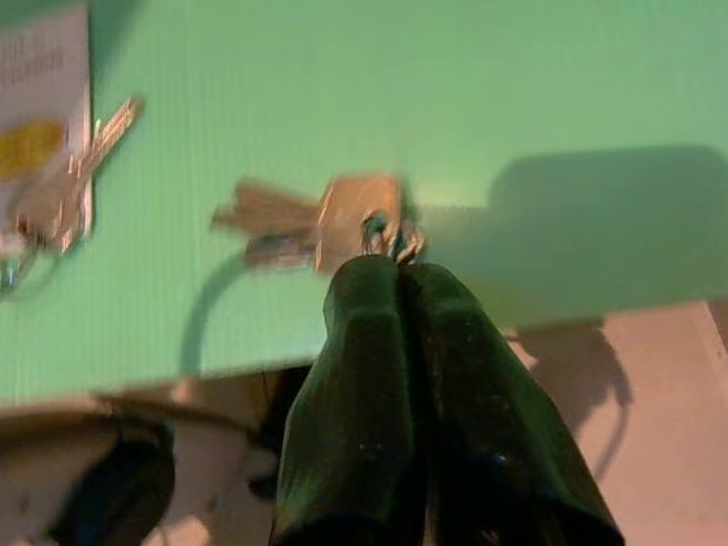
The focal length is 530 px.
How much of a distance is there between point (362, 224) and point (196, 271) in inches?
1.84

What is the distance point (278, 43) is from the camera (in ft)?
0.461

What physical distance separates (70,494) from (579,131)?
12.91 inches

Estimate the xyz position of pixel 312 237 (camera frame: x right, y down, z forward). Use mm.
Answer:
(-12, -8, 120)

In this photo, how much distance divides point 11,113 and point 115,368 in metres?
0.090

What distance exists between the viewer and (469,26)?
0.128m

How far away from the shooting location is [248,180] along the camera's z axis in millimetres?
134

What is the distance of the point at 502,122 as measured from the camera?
121mm

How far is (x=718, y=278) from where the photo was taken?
0.106 metres

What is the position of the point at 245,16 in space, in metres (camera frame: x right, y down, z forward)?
(-0.034, -0.073, 0.145)

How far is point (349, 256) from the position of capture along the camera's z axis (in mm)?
116

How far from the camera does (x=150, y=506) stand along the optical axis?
0.337m

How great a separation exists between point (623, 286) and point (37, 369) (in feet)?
0.485

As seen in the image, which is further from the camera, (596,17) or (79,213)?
(79,213)

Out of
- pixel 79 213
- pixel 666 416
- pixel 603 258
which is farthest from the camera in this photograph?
pixel 666 416

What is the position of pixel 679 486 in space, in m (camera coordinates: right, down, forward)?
(0.333, 0.226, 0.556)

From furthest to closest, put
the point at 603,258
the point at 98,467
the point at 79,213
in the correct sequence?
the point at 98,467 → the point at 79,213 → the point at 603,258

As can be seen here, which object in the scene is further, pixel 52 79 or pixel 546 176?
pixel 52 79

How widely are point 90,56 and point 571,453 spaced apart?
16.9 cm

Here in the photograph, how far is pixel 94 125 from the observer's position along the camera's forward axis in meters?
0.150

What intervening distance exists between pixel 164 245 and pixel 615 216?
0.110 metres

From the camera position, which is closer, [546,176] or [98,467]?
[546,176]

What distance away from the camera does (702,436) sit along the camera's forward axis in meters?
0.560
